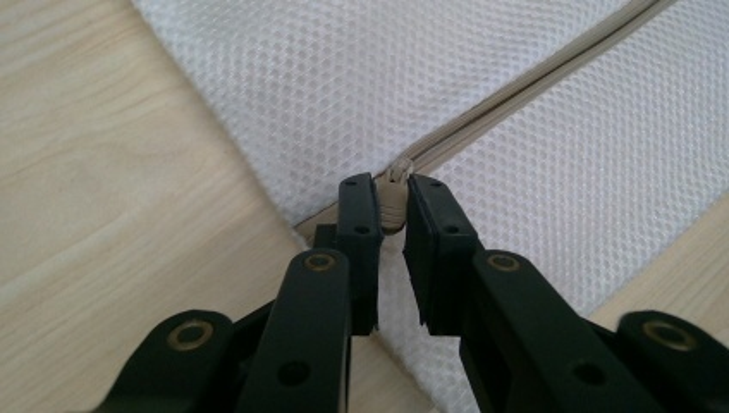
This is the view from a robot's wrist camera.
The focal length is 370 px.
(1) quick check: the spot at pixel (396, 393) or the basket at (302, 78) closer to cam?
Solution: Not in this picture.
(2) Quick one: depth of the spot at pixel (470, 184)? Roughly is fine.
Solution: Roughly 14 cm.
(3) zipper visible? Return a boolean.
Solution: True
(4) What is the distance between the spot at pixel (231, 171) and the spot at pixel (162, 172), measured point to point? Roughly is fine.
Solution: Roughly 2 cm.
